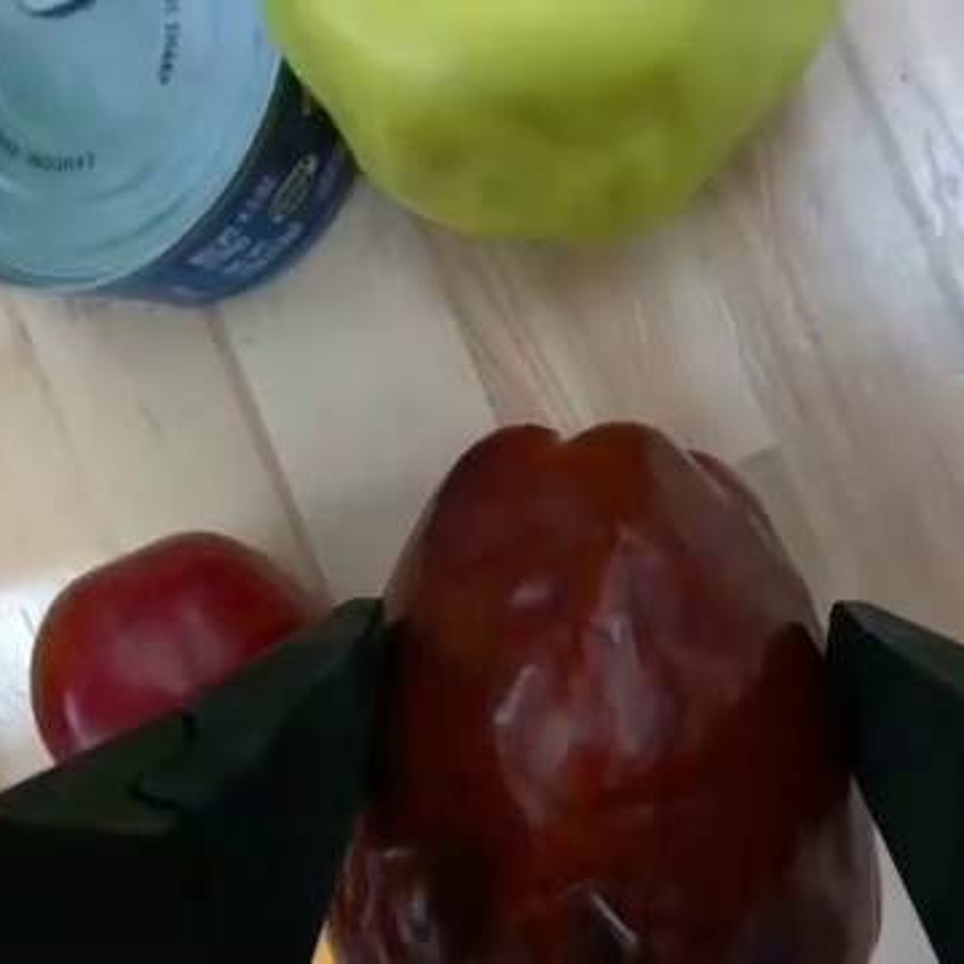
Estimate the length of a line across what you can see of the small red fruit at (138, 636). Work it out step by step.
True span: about 4.2 cm
Edge pixels: (31, 689), (276, 569)
Span in pixels = sqrt((276 - 31)^2 + (689 - 569)^2) = 273 px
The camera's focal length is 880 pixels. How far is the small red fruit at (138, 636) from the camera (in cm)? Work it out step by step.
Distance from the camera = focal length * true span / span in pixels = 880 * 4.2 / 273 = 13.5 cm
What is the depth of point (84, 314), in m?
0.178
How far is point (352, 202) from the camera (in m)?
0.161
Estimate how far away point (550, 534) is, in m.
0.095
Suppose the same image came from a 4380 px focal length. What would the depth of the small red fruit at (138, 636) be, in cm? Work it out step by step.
Distance from the camera = focal length * true span / span in pixels = 4380 * 4.2 / 273 = 67.4 cm
